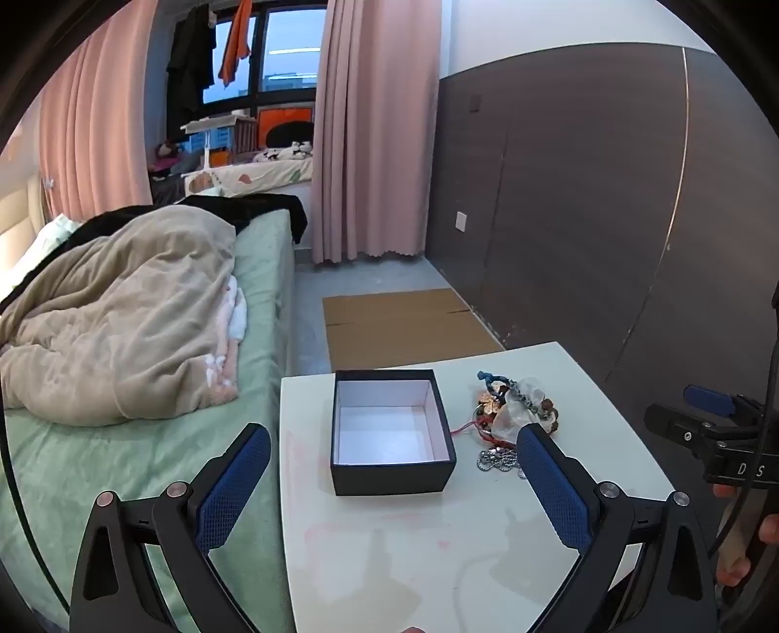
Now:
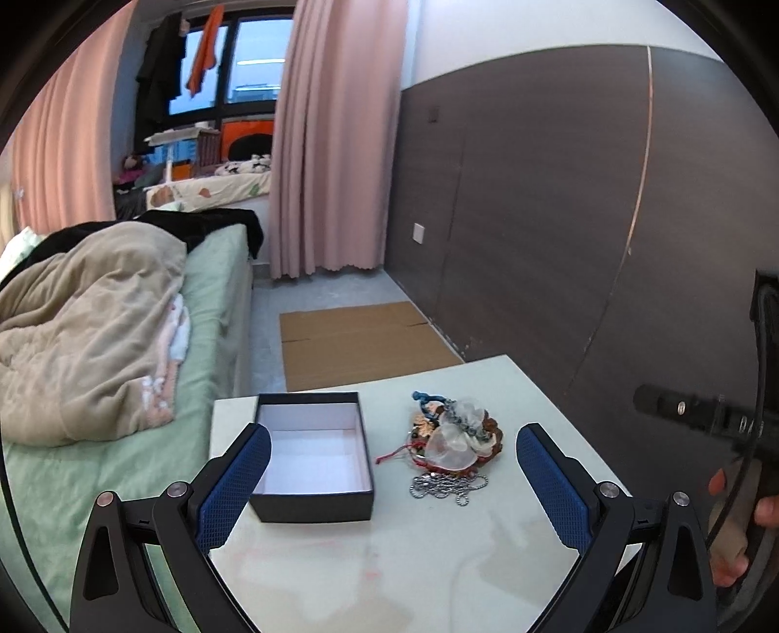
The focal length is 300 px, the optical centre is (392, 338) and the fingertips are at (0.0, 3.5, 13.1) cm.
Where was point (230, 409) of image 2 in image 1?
[299, 386]
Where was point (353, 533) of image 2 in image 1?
[426, 504]
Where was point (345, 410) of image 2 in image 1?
[419, 386]
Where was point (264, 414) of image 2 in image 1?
[341, 390]
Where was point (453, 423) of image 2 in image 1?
[517, 400]
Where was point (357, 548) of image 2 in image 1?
[430, 518]
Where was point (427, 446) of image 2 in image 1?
[494, 422]
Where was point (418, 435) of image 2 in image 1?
[484, 412]
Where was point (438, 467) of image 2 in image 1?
[505, 441]
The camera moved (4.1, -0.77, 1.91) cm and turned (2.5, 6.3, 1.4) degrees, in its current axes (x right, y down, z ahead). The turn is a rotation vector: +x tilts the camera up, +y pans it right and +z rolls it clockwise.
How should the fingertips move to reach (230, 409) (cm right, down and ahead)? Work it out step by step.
Match in image 1: (299, 386)
Lens distortion: too large to triangulate
Estimated depth ≈ 30.7 cm
Right of the camera ≈ -18.8 cm
Down from the camera ≈ 8.3 cm
Offset = (right, down, depth) - fingertips = (-18.8, 8.3, 30.7) - (0.0, 3.5, 13.1) = (-18.8, 4.8, 17.6) cm
Between the fingers? no
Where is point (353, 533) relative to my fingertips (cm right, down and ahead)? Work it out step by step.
Match in image 1: (426, 504)
Lens distortion: too large to triangulate
Estimated depth ≈ 21.4 cm
Right of the camera ≈ -3.2 cm
Down from the camera ≈ 16.5 cm
Offset = (right, down, depth) - fingertips = (-3.2, 16.5, 21.4) - (0.0, 3.5, 13.1) = (-3.2, 13.0, 8.3) cm
Between the fingers? no
